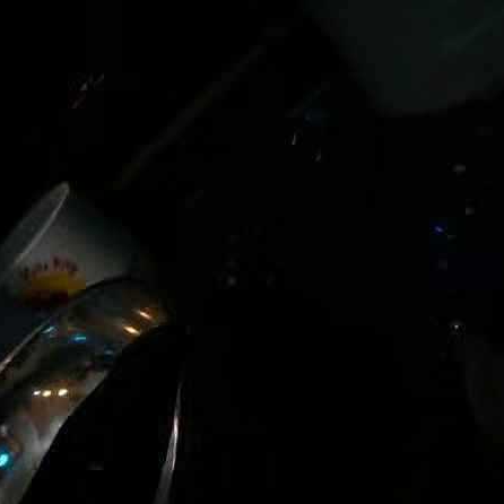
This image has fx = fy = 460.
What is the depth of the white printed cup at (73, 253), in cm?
30.9
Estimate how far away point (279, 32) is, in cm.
33.5
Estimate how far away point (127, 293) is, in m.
0.156
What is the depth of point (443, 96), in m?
0.242
